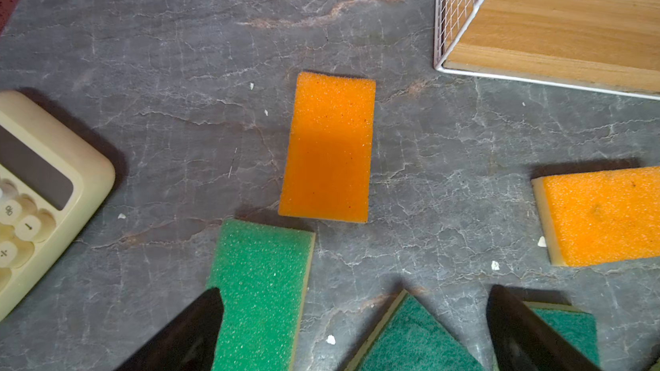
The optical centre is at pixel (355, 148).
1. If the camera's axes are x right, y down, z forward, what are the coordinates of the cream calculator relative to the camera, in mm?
-231, 19, 199
